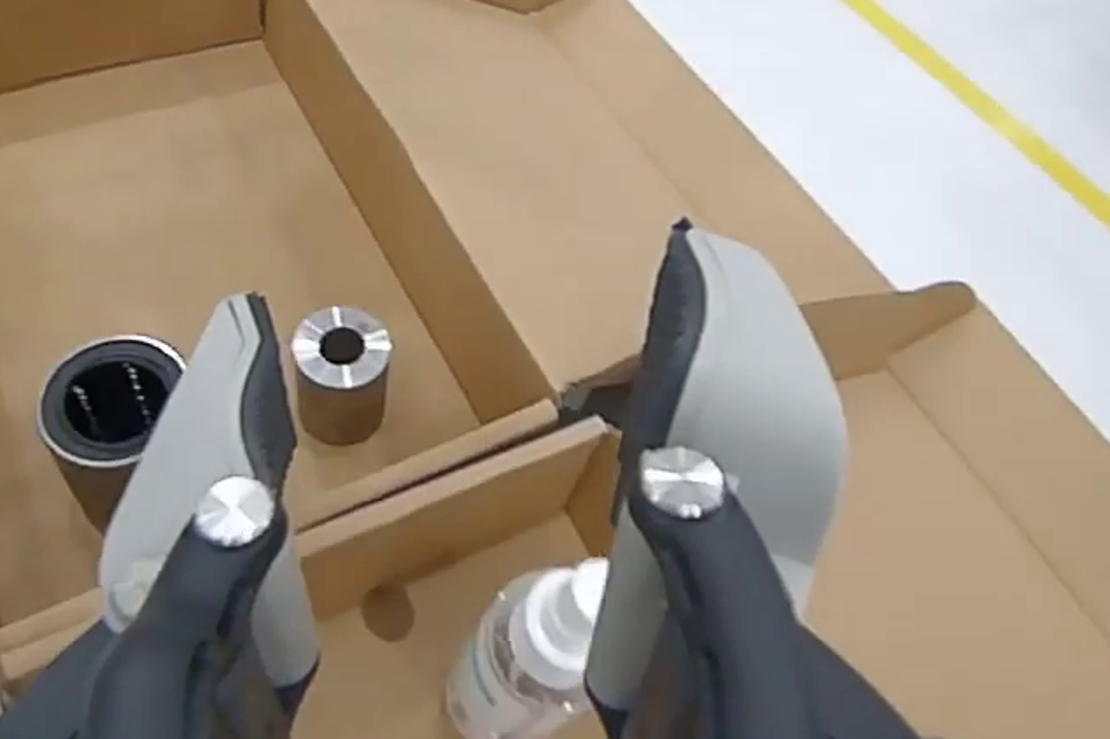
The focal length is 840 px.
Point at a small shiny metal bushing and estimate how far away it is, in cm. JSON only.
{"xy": [338, 349], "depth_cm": 34.4}
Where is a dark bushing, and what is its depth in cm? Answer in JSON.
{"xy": [105, 393], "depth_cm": 30.3}
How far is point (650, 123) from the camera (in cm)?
53.5
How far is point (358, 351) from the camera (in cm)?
34.4
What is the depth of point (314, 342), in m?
0.335
